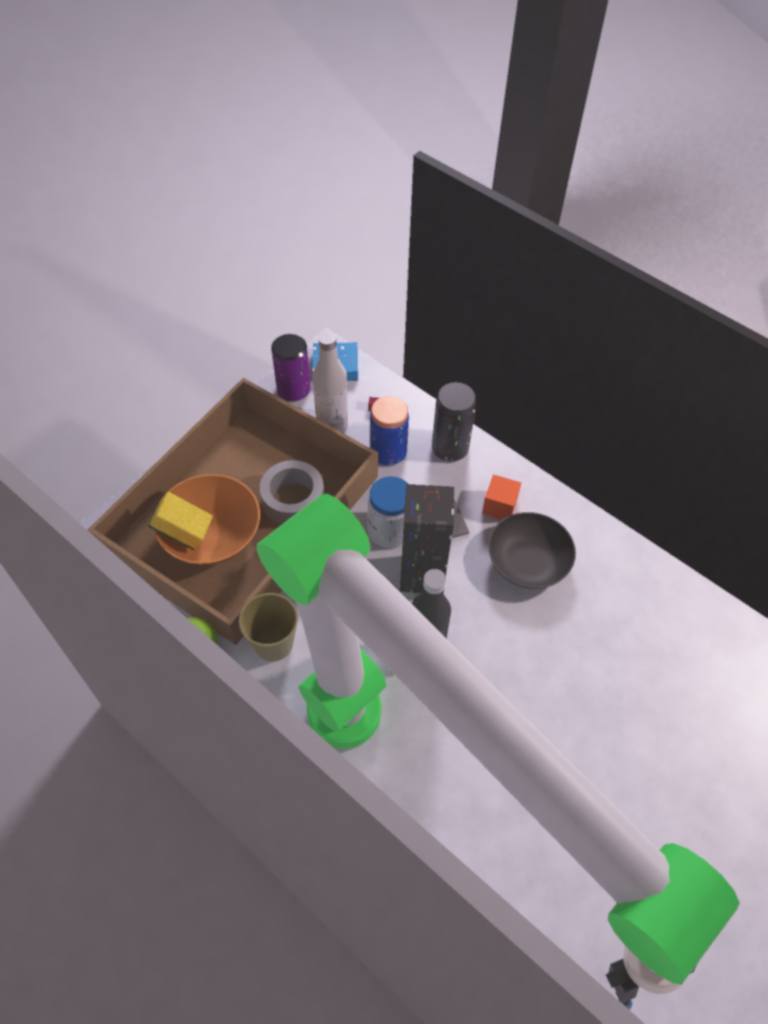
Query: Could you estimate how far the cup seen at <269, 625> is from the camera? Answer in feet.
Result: 4.7
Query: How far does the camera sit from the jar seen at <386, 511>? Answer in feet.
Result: 4.7
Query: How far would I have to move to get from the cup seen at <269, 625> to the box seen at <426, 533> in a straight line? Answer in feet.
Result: 1.0
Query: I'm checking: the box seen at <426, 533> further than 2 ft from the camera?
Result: Yes.
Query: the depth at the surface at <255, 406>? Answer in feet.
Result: 5.4
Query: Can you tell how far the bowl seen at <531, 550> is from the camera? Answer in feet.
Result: 4.9
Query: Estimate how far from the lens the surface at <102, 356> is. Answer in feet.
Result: 8.4
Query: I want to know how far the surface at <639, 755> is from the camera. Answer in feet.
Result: 4.3
